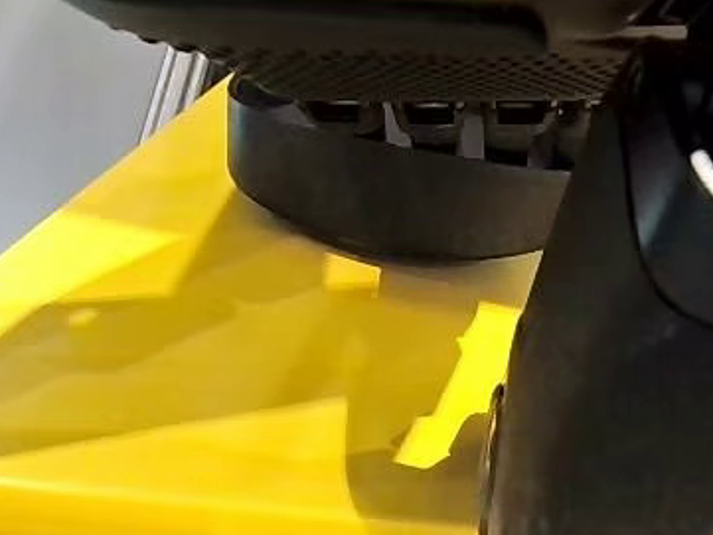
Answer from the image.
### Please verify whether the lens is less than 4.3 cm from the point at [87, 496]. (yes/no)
No

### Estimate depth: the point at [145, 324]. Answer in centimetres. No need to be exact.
Approx. 14 cm

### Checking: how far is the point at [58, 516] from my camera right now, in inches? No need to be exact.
Approx. 4 in

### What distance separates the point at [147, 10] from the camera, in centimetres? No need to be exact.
Approx. 7 cm

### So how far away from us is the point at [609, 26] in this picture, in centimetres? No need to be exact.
Approx. 6 cm

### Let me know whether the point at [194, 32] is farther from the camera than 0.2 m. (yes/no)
No

